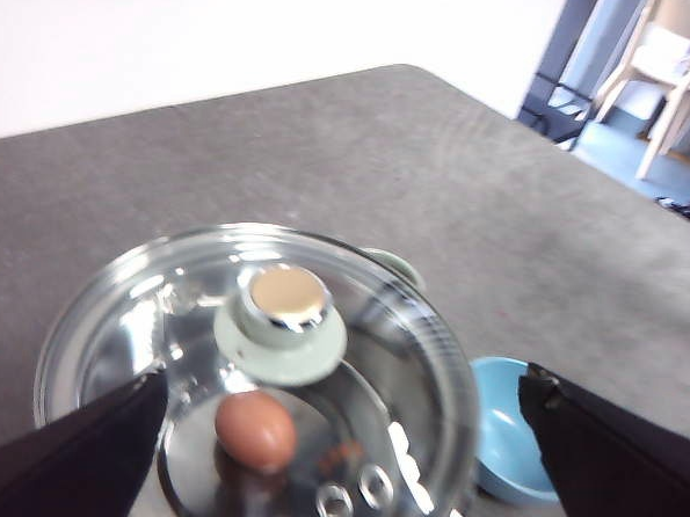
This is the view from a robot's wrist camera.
Viewing the camera frame correctly, on which side of the gripper is the lid, left or right?
a. right
b. left
b
When adding a border on one side to centre the lid, which side gets the border, left or right?
a. left
b. right
a
